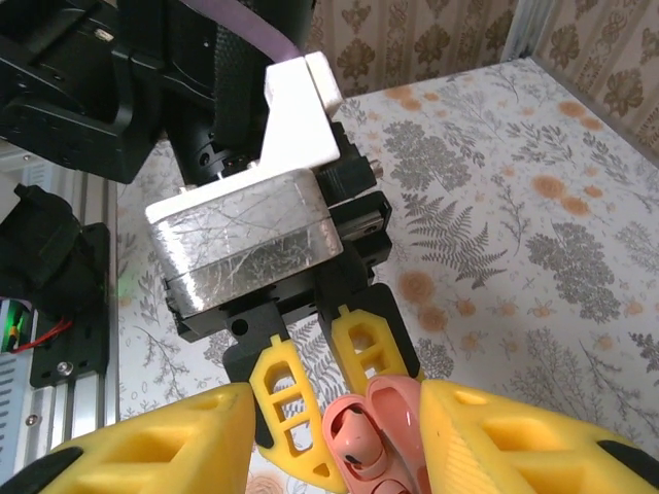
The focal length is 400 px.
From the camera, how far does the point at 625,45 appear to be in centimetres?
57.9

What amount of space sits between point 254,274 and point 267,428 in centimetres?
7.5

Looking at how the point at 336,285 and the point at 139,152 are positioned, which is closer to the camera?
the point at 336,285

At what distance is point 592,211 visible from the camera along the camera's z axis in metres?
0.49

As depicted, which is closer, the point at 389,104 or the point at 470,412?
the point at 470,412

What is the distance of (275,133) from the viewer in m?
0.11

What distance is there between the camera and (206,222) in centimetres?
9.3

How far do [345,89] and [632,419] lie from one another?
62.3 centimetres

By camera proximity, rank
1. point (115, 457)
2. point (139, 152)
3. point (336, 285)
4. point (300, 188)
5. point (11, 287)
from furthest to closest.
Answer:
point (11, 287) → point (139, 152) → point (336, 285) → point (300, 188) → point (115, 457)

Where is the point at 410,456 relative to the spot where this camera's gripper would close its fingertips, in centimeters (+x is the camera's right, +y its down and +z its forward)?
(2.4, 3.1, 3.4)

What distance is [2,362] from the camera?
0.41 m

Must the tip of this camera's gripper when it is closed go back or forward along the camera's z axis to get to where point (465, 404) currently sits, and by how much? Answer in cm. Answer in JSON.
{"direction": "back", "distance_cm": 1.7}

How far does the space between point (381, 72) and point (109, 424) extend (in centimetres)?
66.3

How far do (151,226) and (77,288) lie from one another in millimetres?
396

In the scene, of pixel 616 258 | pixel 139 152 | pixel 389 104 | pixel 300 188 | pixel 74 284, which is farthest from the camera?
pixel 389 104

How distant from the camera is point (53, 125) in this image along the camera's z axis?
176 millimetres

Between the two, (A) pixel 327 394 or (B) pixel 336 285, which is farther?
(A) pixel 327 394

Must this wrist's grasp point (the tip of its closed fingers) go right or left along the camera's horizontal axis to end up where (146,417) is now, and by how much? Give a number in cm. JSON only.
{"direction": "left", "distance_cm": 3.5}

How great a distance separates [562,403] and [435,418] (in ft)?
1.19

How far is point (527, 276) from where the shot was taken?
1.465 ft

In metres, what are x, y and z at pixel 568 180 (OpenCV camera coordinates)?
(0.313, -0.087, 0.527)

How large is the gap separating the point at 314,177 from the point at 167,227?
0.121 ft

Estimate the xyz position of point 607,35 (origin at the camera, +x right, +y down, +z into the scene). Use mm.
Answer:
(415, -319, 601)

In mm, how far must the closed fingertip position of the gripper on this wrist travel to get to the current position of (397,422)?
51

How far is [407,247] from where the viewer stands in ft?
1.56

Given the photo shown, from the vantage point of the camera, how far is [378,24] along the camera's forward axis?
0.65m

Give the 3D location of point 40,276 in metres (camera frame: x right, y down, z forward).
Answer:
(-0.256, 0.026, 0.349)
